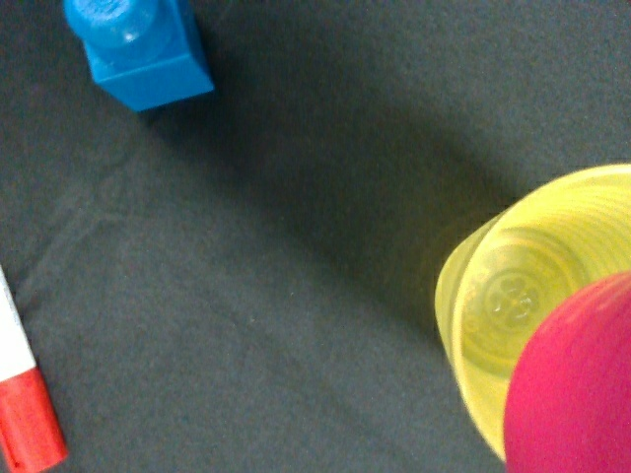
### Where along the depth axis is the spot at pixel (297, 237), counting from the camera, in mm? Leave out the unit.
220

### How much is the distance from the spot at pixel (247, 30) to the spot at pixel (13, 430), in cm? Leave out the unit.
16.4

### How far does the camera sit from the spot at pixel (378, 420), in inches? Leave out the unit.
8.6

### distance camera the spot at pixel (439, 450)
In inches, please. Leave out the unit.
8.6

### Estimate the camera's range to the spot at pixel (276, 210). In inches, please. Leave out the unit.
8.7

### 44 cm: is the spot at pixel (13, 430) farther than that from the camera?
Nope.

